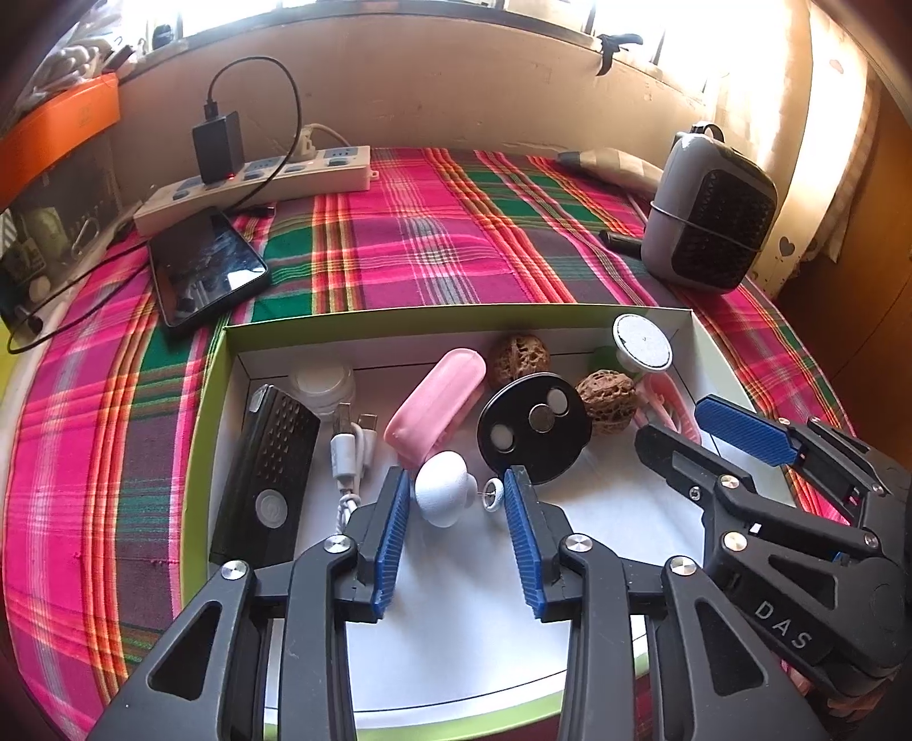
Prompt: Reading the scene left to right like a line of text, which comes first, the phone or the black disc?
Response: The phone.

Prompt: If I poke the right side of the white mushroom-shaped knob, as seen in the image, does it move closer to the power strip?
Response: Yes.

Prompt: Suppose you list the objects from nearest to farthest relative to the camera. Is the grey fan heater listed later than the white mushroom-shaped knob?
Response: Yes.

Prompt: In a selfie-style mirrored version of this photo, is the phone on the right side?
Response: Yes.

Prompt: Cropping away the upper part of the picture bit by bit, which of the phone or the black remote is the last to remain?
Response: The black remote.

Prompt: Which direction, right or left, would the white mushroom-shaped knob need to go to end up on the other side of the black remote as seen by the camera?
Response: Left.

